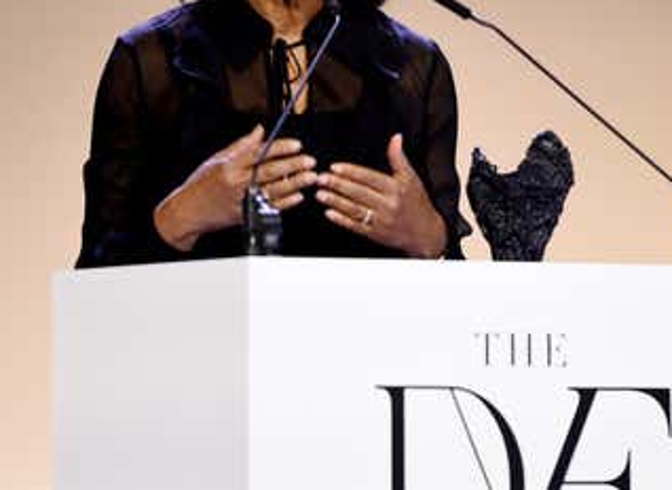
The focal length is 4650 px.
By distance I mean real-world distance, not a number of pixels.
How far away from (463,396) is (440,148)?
1559mm

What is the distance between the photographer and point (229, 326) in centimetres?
469

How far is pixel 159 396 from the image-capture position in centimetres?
490

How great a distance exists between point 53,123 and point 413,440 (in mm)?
4900

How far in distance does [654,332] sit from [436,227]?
106cm

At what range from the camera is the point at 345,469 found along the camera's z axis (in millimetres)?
4723

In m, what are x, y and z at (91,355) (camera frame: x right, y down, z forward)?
(-0.27, 0.12, 5.17)

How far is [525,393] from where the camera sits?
4893 millimetres

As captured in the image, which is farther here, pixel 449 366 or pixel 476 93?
pixel 476 93

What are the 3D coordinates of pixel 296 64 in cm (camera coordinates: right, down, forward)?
(-5, -24, 620)

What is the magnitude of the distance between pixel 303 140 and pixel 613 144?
4122 millimetres

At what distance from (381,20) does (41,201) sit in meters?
3.21

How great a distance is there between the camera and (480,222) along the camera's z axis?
5.89 meters

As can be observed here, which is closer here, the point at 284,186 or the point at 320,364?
the point at 320,364

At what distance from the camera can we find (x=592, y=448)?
495 centimetres

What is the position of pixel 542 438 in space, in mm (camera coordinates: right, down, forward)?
(218, 204, 4909)

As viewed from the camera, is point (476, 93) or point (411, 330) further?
point (476, 93)

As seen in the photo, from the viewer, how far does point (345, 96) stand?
20.4 feet

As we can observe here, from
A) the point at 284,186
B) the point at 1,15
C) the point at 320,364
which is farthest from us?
the point at 1,15

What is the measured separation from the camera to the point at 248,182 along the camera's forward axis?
18.7 feet

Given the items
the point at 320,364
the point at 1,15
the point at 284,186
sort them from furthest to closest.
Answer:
the point at 1,15, the point at 284,186, the point at 320,364

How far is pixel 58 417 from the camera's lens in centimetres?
532

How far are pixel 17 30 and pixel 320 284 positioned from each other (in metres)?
4.97
